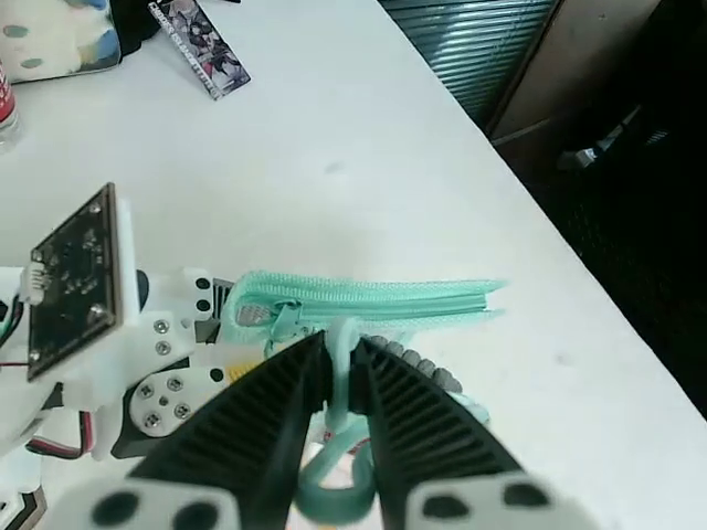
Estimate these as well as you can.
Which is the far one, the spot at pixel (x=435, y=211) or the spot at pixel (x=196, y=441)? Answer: The spot at pixel (x=435, y=211).
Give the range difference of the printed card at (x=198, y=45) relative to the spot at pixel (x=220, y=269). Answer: Looks like 77 mm.
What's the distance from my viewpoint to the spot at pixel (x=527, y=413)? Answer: Approximately 415 mm.
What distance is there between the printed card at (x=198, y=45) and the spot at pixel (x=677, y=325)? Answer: Estimated: 642 mm.
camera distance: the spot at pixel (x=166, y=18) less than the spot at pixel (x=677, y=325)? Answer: Yes
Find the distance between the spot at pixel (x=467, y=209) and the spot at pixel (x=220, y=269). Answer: Looks like 253 mm.
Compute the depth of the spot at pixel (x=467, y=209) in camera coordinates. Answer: The camera is 507 mm from the spot at pixel (x=467, y=209).
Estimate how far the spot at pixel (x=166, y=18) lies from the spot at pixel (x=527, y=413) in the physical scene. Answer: The distance is about 478 mm.
